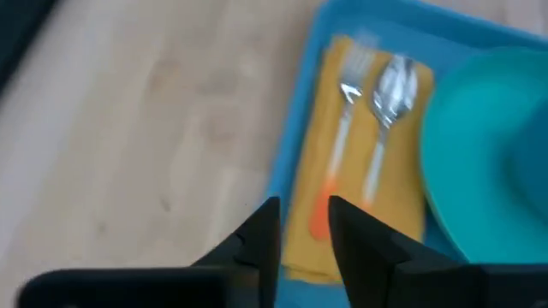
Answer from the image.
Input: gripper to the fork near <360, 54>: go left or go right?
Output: right
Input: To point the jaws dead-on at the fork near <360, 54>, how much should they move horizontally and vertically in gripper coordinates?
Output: right by 74 mm, up by 57 mm
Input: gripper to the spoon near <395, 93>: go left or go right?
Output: right
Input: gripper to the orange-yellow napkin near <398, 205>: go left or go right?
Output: right
